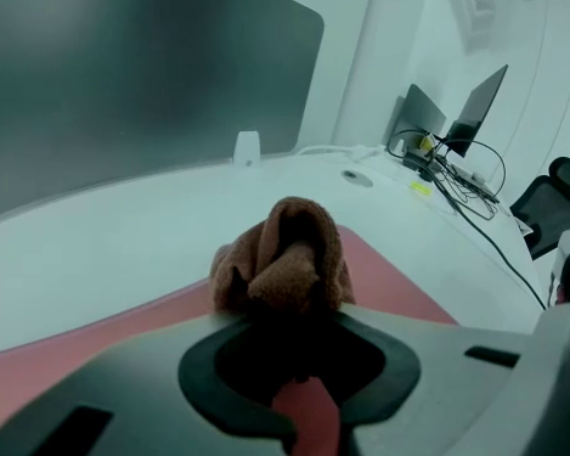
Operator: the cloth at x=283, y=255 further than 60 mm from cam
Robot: Yes.
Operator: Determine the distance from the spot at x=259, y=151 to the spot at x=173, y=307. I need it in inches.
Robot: Roughly 9.4 in.
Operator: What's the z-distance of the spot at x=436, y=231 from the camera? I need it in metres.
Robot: Roughly 0.249 m.
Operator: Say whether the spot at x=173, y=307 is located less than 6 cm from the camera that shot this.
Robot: No.
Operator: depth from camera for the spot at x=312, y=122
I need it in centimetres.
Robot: Roughly 60.9 cm.
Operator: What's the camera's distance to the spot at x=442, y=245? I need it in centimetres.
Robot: Roughly 22.4 cm.
